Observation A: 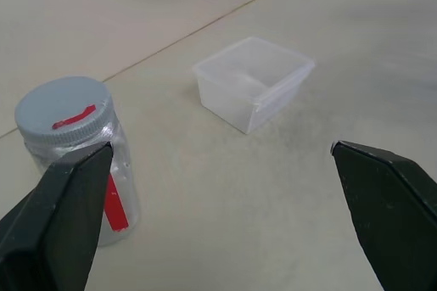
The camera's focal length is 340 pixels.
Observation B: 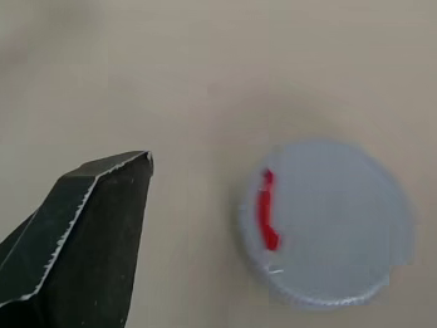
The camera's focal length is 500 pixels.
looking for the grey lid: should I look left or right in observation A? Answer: Left
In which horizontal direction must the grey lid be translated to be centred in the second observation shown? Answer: Left
